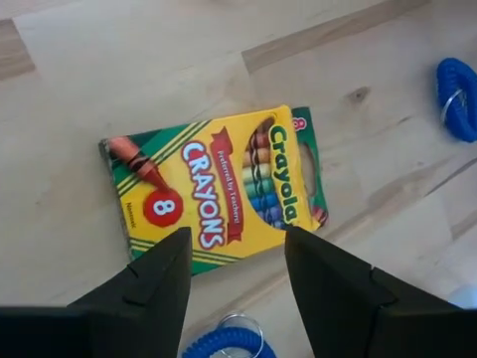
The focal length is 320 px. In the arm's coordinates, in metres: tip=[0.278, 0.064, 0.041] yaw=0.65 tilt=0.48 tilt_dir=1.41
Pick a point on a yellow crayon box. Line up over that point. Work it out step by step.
Yellow crayon box: pixel (215, 189)
Spot straight below the gripper: (200, 220)
Error right in the image ≈ 0.007 m
Error up in the image ≈ 0.015 m
Image right, in the arm's axes = (cos(yaw), sin(yaw)) = (cos(0.65), sin(0.65)) = (0.796, 0.605)
Image up, in the arm's axes = (-sin(yaw), cos(yaw)) = (-0.605, 0.796)
Move = error right * image right + error up * image up = 0.007 * (0.796, 0.605) + 0.015 * (-0.605, 0.796) = (-0.004, 0.016) m
Goal = tip + move = (0.278, 0.064) + (-0.004, 0.016) = (0.274, 0.080) m
Length of the move = sqrt((-0.004)^2 + 0.016^2) = 0.016 m
Lined up before the move (within 0.02 m)? 0.016 < 0.02, so yes
